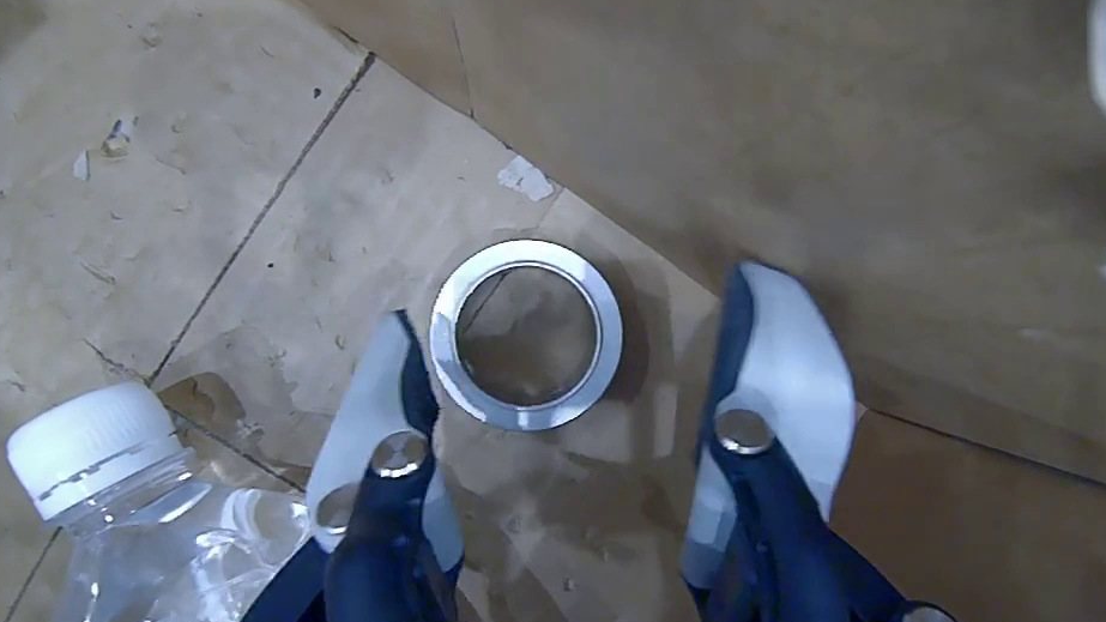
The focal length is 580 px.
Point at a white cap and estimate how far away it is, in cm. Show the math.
Pixel: (95, 439)
Edge pixels: (69, 401), (113, 484)
Size in pixels = sqrt((113 - 69)^2 + (484 - 401)^2) = 94 px
Real size ≈ 2.0 cm
Depth = focal length * real size / size in pixels = 580 * 2.0 / 94 = 12.3 cm
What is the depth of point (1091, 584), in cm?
10.2
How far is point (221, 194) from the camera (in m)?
0.154
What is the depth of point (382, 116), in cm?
16.0
